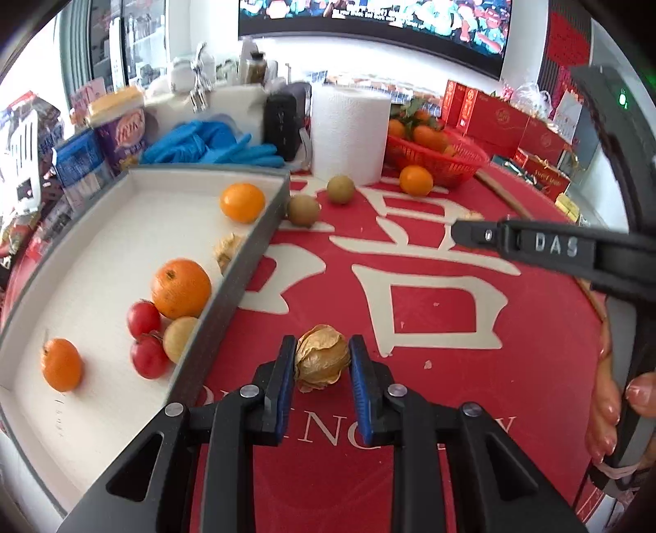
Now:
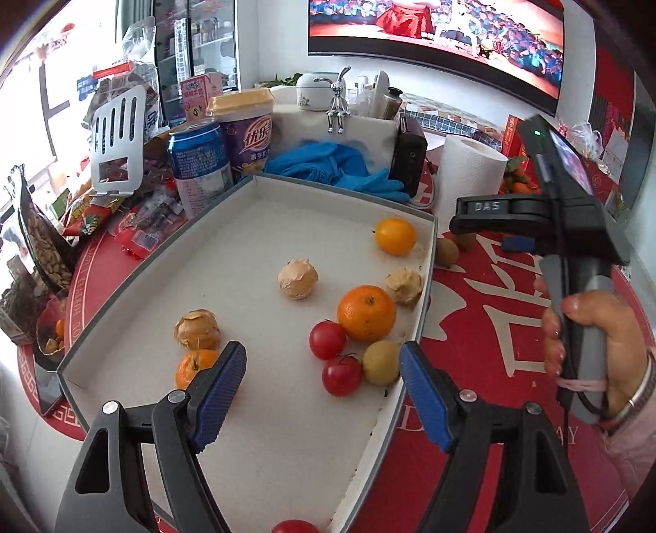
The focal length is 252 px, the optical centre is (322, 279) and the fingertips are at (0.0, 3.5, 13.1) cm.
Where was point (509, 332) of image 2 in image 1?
[389, 296]
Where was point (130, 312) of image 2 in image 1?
[33, 317]
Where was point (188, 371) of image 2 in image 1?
[43, 357]
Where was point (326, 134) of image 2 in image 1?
[193, 113]
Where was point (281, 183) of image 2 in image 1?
[149, 172]
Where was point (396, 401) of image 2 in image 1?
[172, 381]
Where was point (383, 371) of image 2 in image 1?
[173, 349]
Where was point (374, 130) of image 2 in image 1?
[238, 98]
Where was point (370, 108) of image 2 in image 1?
[236, 78]
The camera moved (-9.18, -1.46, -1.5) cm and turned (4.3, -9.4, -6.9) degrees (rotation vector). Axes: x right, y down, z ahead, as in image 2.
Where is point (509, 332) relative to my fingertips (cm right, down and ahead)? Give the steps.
Match in image 1: (389, 296)
Lens distortion: too large to triangulate
Estimated depth ≈ 17.0 cm
Right of the camera ≈ 16.1 cm
Down from the camera ≈ 4.5 cm
Offset = (right, down, depth) − fingertips = (16.1, 4.5, 17.0) − (0.0, 3.5, 13.1) = (16.1, 1.0, 3.9) cm
If I closed now, would that point be between the fingertips? no
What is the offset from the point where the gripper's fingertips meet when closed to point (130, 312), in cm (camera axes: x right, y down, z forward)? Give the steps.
Match in image 1: (33, 317)
Lens distortion: too large to triangulate
Estimated depth ≈ 16.3 cm
Right of the camera ≈ -15.8 cm
Down from the camera ≈ 2.7 cm
Offset = (right, down, depth) − fingertips = (-15.8, 2.7, 16.3) − (0.0, 3.5, 13.1) = (-15.8, -0.8, 3.2) cm
If I closed now, would that point be between the fingertips? no
